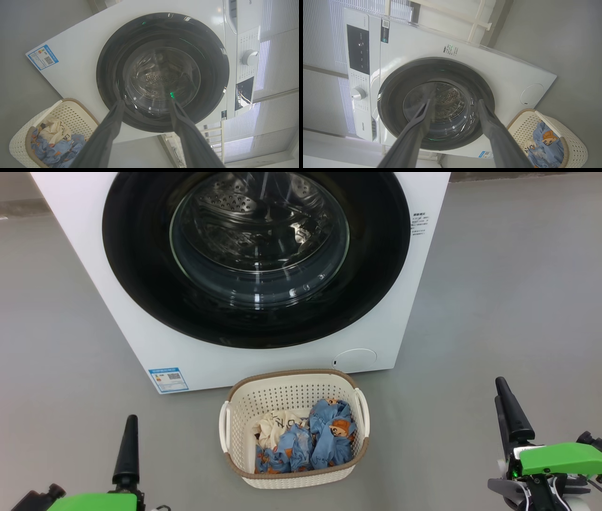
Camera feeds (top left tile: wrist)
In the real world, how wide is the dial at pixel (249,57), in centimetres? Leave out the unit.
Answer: 4.8
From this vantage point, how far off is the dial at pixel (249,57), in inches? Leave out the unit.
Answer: 14.8
